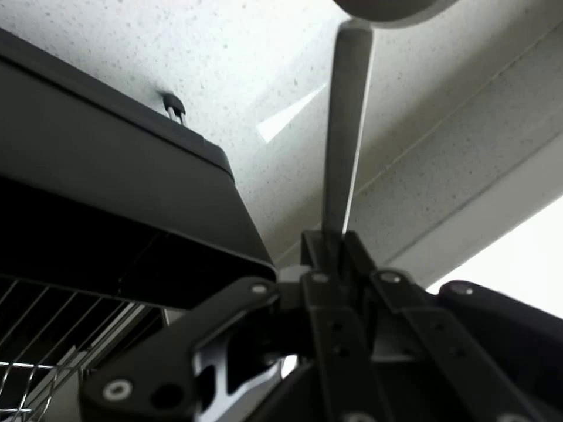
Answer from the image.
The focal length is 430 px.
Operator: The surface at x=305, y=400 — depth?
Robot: 8.4 centimetres
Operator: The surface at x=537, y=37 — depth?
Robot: 50.5 centimetres
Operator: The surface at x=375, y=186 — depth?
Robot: 56.2 centimetres
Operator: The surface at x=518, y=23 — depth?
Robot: 47.8 centimetres
